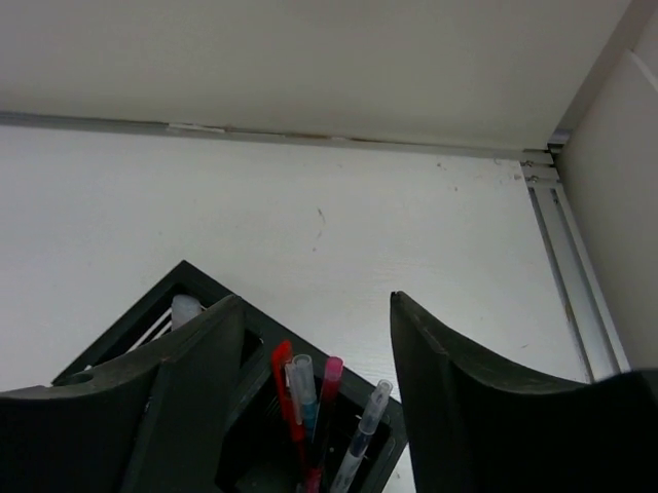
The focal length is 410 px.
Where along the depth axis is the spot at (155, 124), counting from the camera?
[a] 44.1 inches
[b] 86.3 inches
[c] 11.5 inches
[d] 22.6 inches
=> [d] 22.6 inches
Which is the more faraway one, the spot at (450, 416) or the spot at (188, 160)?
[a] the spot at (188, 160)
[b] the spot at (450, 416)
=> [a] the spot at (188, 160)
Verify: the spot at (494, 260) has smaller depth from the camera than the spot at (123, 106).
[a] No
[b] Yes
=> [b] Yes
